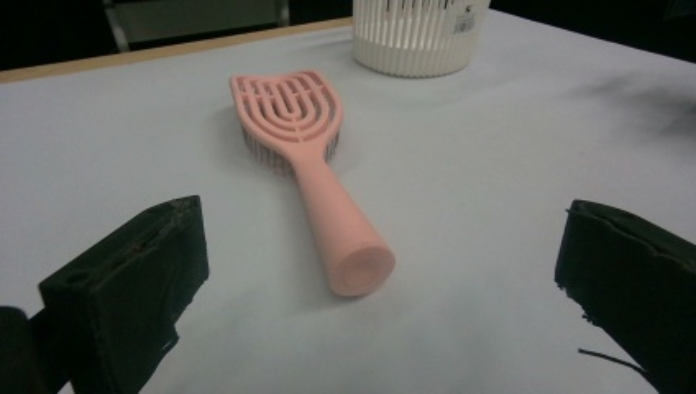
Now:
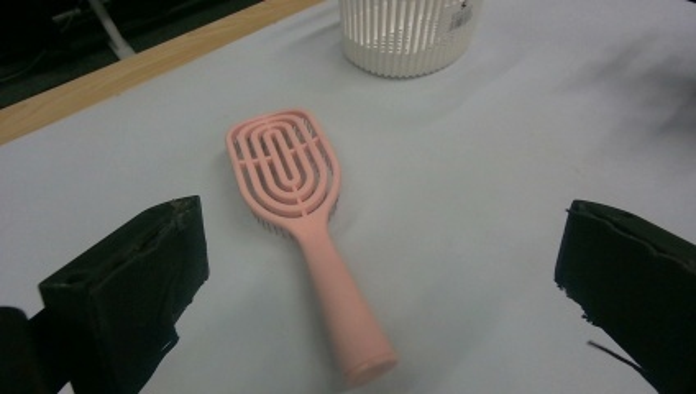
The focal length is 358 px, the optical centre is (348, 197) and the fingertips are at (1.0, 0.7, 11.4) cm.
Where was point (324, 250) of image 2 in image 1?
[319, 168]
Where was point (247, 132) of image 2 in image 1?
[252, 80]
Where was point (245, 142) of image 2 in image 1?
[250, 84]
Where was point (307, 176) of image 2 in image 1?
[308, 112]
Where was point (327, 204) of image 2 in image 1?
[325, 136]
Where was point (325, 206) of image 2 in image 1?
[324, 137]
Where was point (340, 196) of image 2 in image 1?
[340, 136]
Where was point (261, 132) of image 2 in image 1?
[267, 82]
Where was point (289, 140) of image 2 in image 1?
[294, 88]
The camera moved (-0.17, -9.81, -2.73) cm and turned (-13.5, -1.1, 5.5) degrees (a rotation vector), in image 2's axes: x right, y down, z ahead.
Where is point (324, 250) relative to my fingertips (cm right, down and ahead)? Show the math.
In image 1: (319, 168)
Lens distortion: small
Without the rotation = (319, 168) rotated by (13.5, 1.1, -5.5) degrees = (318, 83)
Shift in y = 83 - 250 = -167 px
Pixels from centre = 83 - 197 = -114 px
Depth = (focal length * move down - pixels from centre * move ahead) / shift = (358 * (-9.81) - (-114) * (-2.73)) / (-167) = (-3511.98 - 311.22) / (-167) = -3823.2 / (-167) = 22.9 cm
Right of the camera = (x - centre x) * depth / focal length = (324 - 348) * 22.9 / 358 = -1.5 cm
Down from the camera = (y - centre y) * depth / focal length = (250 - 197) * 22.9 / 358 = 3.4 cm
From the fingertips = (right, down, depth) - fingertips = (-1.5, 3.4, 22.9) - (1.0, 0.7, 11.4) = (-2.5, 2.7, 11.5) cm
Between the fingers? no
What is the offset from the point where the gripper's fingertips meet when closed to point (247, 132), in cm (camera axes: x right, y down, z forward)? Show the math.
In image 1: (252, 80)
Lens distortion: small
Without the rotation = (252, 80) rotated by (13.5, 1.1, -5.5) degrees = (233, -11)
Shift in y = -11 - 132 = -143 px
Pixels from centre = -11 - 197 = -208 px
Depth = (focal length * move down - pixels from centre * move ahead) / shift = (358 * (-9.81) - (-208) * (-2.73)) / (-143) = (-3511.98 - 567.84) / (-143) = -4079.82 / (-143) = 28.5 cm
Right of the camera = (x - centre x) * depth / focal length = (247 - 348) * 28.5 / 358 = -8.0 cm
Down from the camera = (y - centre y) * depth / focal length = (132 - 197) * 28.5 / 358 = -5.2 cm
From the fingertips = (right, down, depth) - fingertips = (-8.0, -5.2, 28.5) - (1.0, 0.7, 11.4) = (-9.0, -5.9, 17.1) cm
Between the fingers? no
